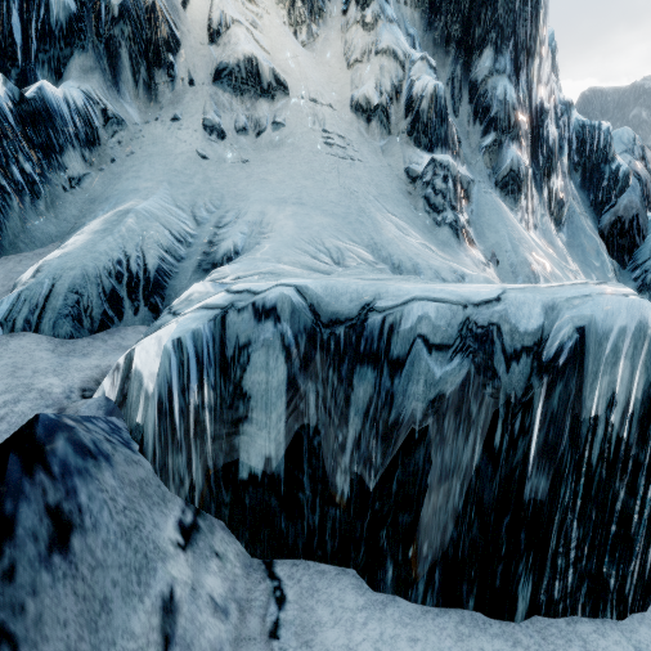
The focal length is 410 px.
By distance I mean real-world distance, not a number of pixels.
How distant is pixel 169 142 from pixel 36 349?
2758 millimetres

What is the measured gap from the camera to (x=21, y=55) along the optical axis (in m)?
4.21

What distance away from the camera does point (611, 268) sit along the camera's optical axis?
7.14 m

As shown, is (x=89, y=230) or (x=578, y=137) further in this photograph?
(x=578, y=137)

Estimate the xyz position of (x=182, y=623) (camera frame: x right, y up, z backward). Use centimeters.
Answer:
(-48, -100, -138)

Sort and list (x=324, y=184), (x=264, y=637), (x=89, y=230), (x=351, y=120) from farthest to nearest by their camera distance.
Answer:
(x=351, y=120) > (x=324, y=184) > (x=89, y=230) > (x=264, y=637)

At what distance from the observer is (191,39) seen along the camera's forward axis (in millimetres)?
4843

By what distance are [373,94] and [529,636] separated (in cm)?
564

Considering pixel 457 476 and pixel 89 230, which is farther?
pixel 89 230

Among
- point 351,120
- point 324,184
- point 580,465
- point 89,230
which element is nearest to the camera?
point 580,465

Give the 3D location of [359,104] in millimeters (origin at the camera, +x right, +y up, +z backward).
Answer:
(450, 2751, -5259)

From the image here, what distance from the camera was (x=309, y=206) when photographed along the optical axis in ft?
12.7

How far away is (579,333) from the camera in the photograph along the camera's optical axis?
4.62ft

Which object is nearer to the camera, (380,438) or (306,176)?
(380,438)

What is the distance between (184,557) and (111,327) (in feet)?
5.19

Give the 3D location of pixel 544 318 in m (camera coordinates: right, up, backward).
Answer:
(0.85, 0.03, -1.54)

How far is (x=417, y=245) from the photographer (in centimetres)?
372

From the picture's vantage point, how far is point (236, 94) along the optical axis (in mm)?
4794

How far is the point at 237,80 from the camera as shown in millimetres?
4800

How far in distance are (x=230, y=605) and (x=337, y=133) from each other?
15.6 ft

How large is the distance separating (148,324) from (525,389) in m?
2.23

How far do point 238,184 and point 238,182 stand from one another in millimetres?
49

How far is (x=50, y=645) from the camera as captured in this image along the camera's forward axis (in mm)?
1205
